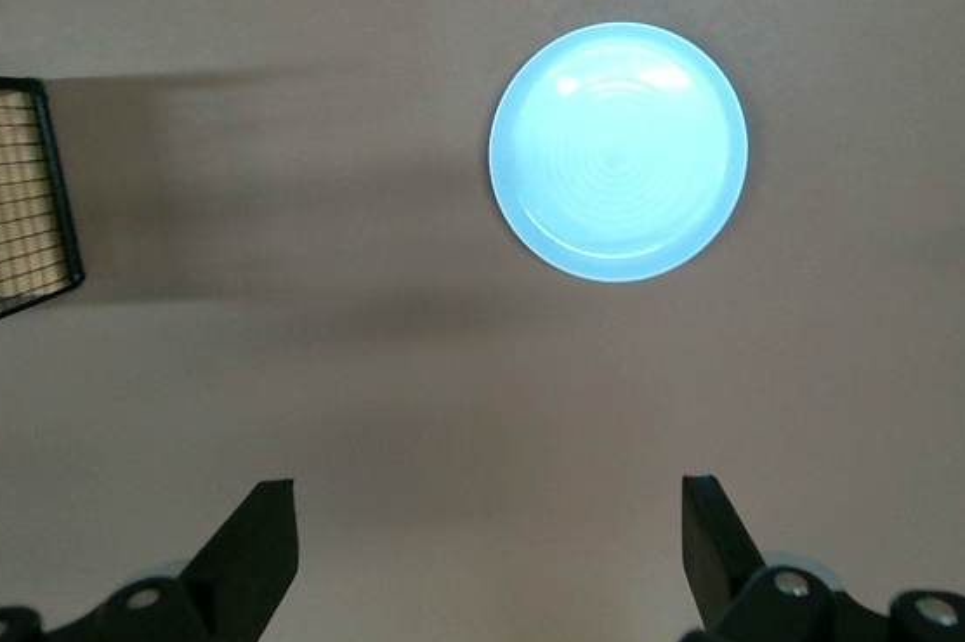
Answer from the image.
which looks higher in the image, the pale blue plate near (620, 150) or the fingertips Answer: The pale blue plate near (620, 150).
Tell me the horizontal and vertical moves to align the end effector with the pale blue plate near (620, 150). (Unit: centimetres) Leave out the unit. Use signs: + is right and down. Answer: [8, -9]
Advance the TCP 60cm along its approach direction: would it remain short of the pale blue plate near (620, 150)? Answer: No.
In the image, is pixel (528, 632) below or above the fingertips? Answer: Below.
